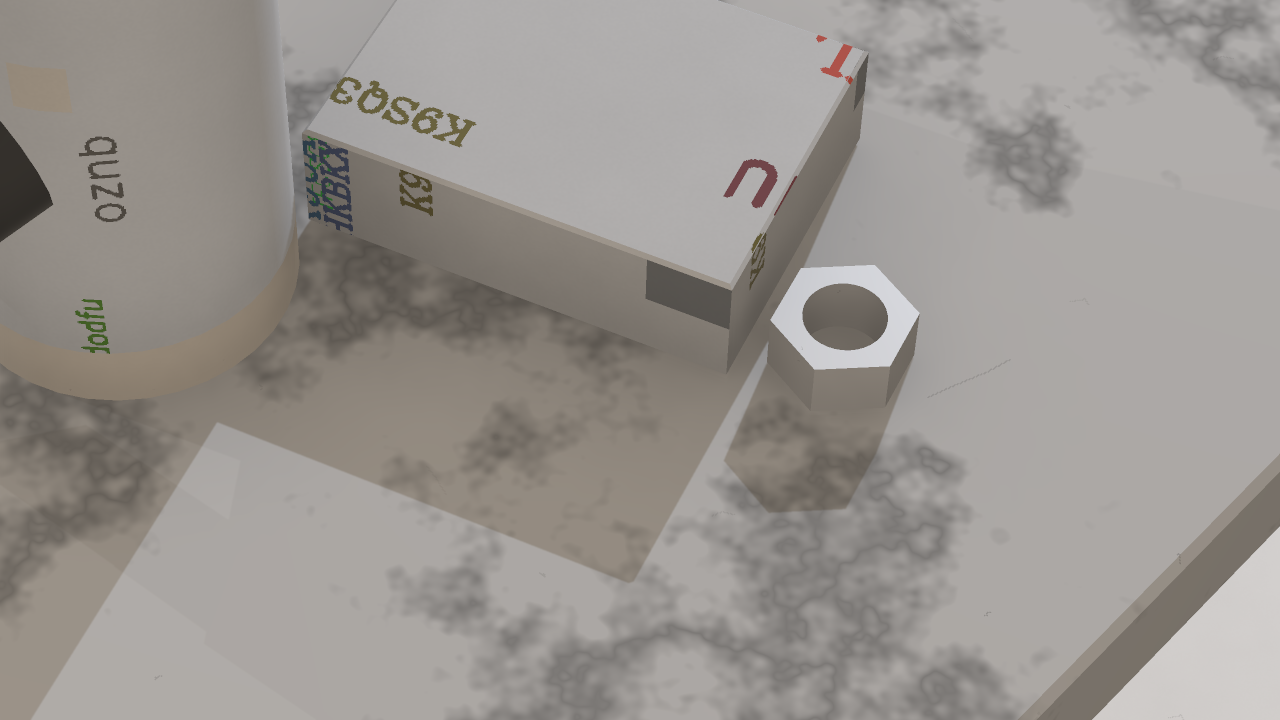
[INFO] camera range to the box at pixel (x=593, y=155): 69.8cm
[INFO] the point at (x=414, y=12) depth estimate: 72.1cm
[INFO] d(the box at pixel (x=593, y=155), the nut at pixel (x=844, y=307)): 5.9cm
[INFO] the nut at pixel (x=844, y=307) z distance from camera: 70.4cm
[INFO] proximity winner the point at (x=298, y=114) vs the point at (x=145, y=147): The point at (x=145, y=147)
